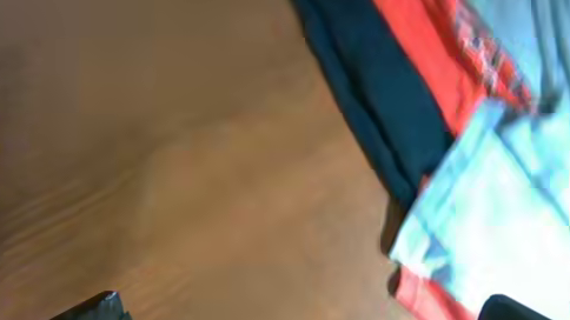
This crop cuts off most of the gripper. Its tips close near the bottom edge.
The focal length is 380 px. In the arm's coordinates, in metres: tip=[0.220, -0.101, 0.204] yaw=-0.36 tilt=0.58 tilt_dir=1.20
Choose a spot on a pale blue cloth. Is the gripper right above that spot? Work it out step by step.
Pale blue cloth: pixel (541, 186)
Going straight down, the gripper lands at: (300, 257)
Error right in the picture ~ 0.183 m
Error up in the picture ~ 0.056 m
Picture right, in the arm's axes = (cos(yaw), sin(yaw)) = (cos(-0.36), sin(-0.36)) = (0.936, -0.352)
Picture up, in the arm's axes = (-sin(yaw), cos(yaw)) = (0.352, 0.936)
Move = error right * picture right + error up * picture up = 0.183 * (0.936, -0.352) + 0.056 * (0.352, 0.936) = (0.191, -0.012) m
Goal = tip + move = (0.220, -0.101) + (0.191, -0.012) = (0.411, -0.113) m
Length of the move = sqrt(0.191**2 + (-0.012)**2) = 0.191 m
Lined up (within 0.02 m)? 0.191 >= 0.02, so no
